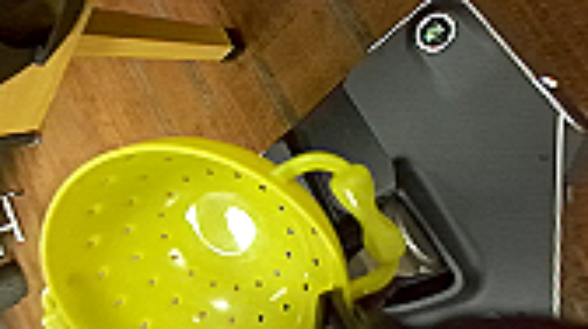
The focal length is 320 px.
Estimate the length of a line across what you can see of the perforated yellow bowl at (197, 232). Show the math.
Real size: about 15.1 cm
Endpoints: (43, 232), (397, 232)
Size in the image = 397 - 43 = 354 px
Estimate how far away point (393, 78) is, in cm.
52.5
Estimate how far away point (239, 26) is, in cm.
103.5
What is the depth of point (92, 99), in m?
1.759
